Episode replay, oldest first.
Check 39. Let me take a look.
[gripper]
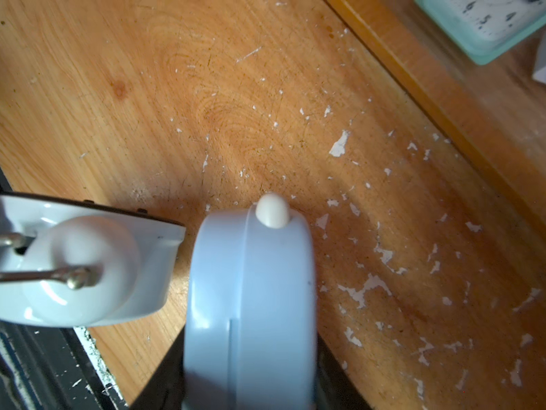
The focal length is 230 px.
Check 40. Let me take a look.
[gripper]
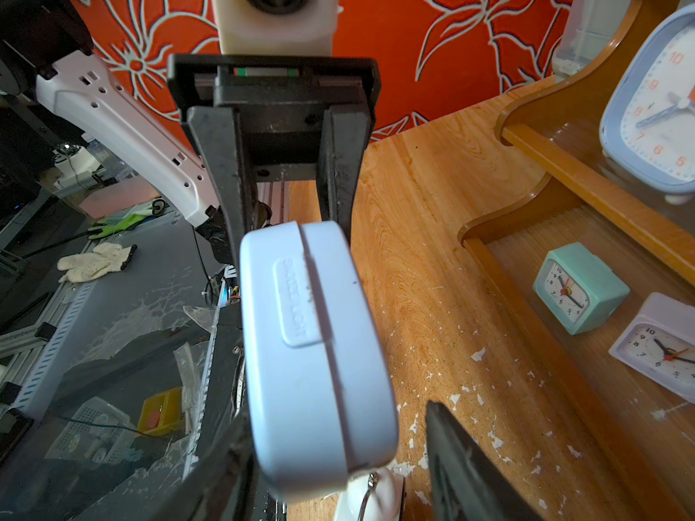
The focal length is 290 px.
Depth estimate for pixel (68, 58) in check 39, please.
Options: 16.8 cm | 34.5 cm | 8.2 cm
16.8 cm

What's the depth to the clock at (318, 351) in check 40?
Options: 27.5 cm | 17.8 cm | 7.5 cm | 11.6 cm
7.5 cm

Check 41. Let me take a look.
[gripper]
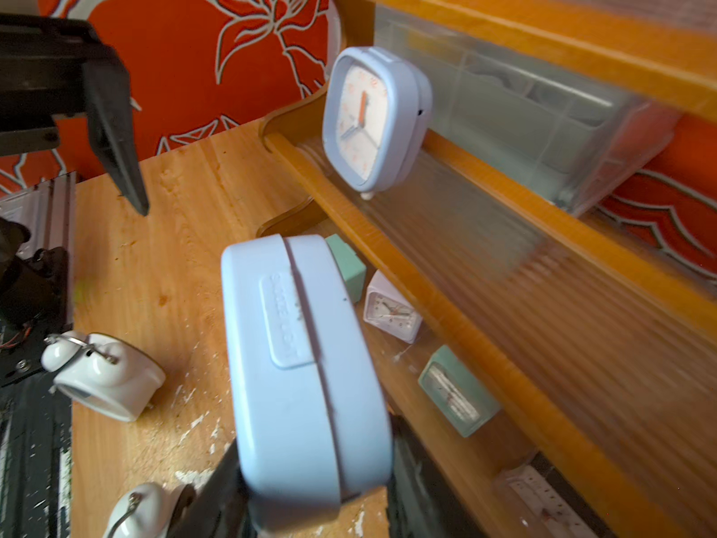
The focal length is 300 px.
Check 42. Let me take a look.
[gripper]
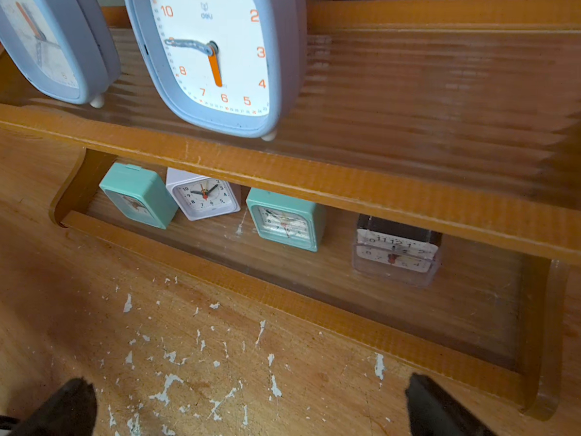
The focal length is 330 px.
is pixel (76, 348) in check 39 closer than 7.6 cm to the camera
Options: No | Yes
No

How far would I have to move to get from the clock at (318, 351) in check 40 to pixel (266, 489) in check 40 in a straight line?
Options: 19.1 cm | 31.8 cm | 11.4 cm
31.8 cm

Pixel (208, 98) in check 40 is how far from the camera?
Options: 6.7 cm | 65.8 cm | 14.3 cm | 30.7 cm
14.3 cm

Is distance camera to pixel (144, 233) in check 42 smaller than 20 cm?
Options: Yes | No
No

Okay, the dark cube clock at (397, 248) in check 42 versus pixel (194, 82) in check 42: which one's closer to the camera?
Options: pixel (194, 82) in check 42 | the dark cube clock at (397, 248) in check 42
pixel (194, 82) in check 42

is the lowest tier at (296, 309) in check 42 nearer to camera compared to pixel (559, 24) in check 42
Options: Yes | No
No

